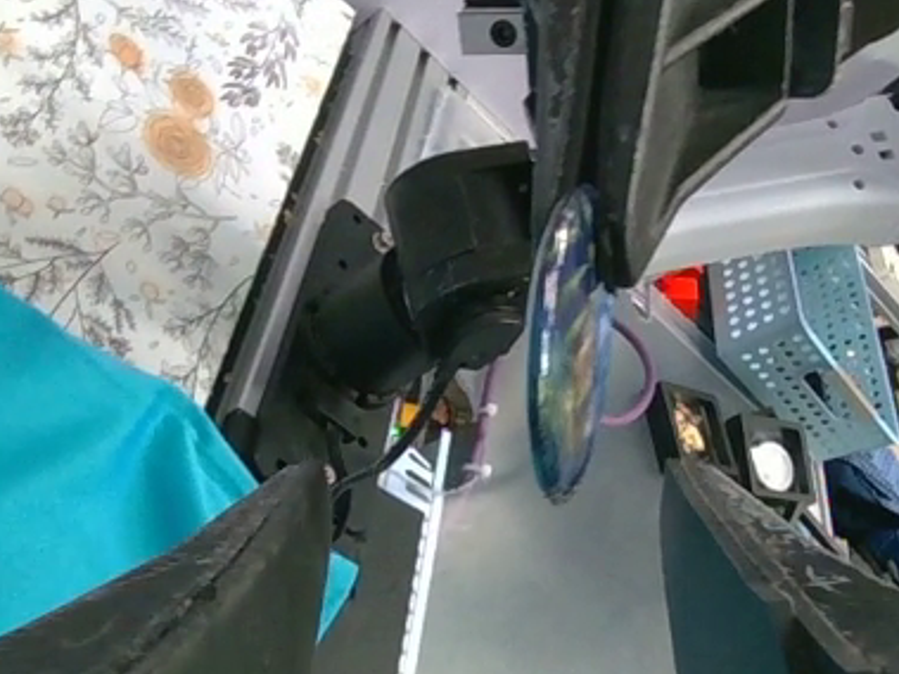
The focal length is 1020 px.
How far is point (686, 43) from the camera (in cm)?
16.0
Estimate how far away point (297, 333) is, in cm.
51.7
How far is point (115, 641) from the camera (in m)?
0.080
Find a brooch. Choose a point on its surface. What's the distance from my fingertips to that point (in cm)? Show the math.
Where the fingertips would meet: pixel (500, 486), depth: about 14.9 cm
Brooch: pixel (565, 347), depth: about 12.9 cm
Ahead = object depth - fingertip depth = 12.9 - 14.9 = -2.0 cm
Right of the fingertips: about 0.9 cm
Down from the fingertips: about -2.0 cm
Total distance = sqrt(ahead^2 + right^2 + down^2) = sqrt((-2.0)^2 + 0.9^2 + (-2.0)^2) = 3.0 cm
